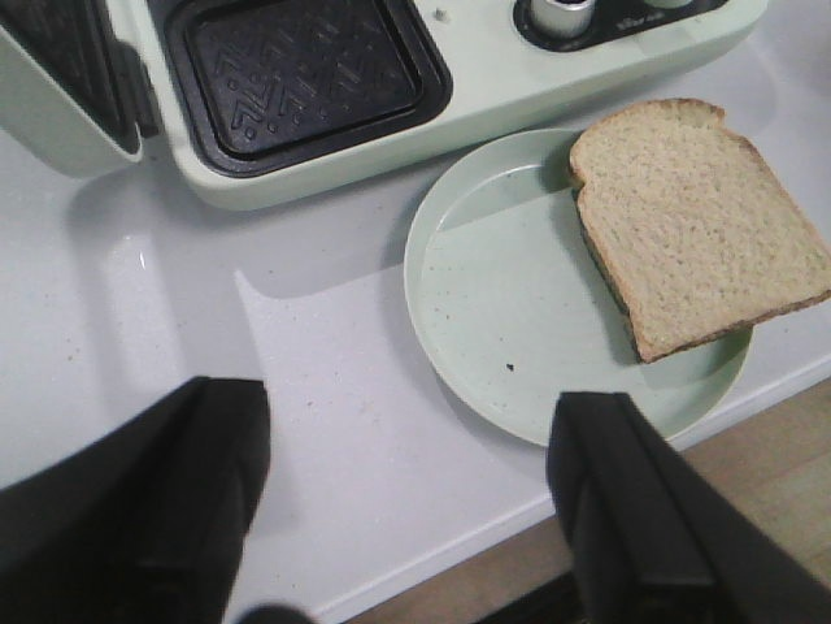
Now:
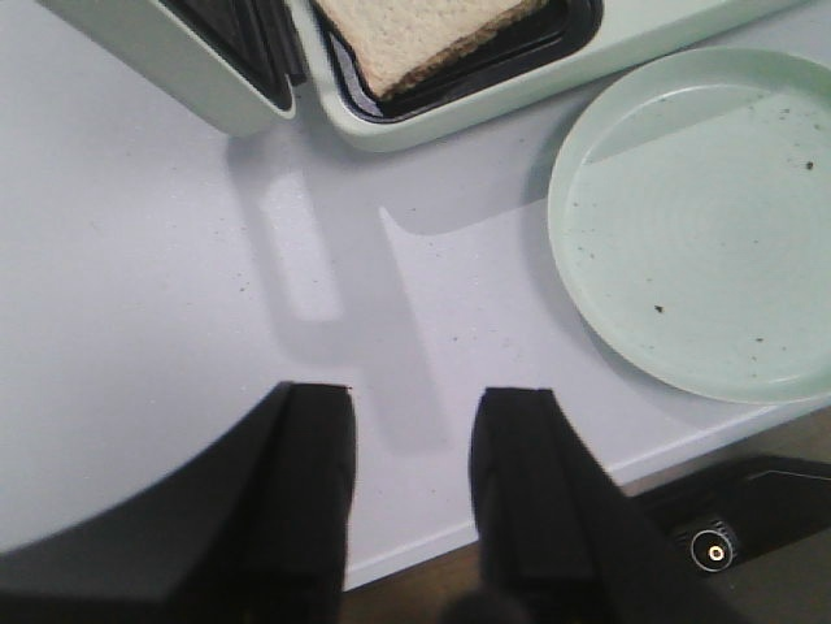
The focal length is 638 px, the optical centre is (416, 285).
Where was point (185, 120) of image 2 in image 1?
[21, 176]
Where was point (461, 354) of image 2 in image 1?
[316, 419]
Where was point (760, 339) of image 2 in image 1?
hidden
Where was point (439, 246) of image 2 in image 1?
[296, 308]
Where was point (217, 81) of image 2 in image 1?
[45, 106]
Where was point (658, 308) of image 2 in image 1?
[510, 366]
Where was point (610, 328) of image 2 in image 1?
[466, 387]
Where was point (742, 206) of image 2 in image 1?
[581, 271]
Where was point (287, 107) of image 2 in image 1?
[134, 150]
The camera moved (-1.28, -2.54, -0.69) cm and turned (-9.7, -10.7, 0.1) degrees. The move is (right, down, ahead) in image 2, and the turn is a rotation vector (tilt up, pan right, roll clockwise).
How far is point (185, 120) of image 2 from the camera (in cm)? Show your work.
Match in image 1: (21, 176)
Lens distortion: small
Without the rotation = (21, 176) rotated by (9.7, 10.7, -0.1) degrees = (158, 76)
Disparity in y = 76 - 120 = -44 px
Pixels from centre = 76 - 285 = -209 px
Depth = (focal length * move down - pixels from centre * move ahead) / disparity = (638 * (-2.54) - (-209) * (-0.69)) / (-44) = (-1620.52 - 144.21) / (-44) = -1764.73 / (-44) = 40.1 cm
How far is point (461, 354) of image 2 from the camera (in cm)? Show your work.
Match in image 1: (316, 419)
Lens distortion: small
Without the rotation = (316, 419) rotated by (9.7, 10.7, -0.1) degrees = (437, 308)
Disparity in y = 308 - 354 = -46 px
Pixels from centre = 308 - 285 = 23 px
Depth = (focal length * move down - pixels from centre * move ahead) / disparity = (638 * (-2.54) - 23 * (-0.69)) / (-46) = (-1620.52 - (-15.87)) / (-46) = -1604.65 / (-46) = 34.9 cm
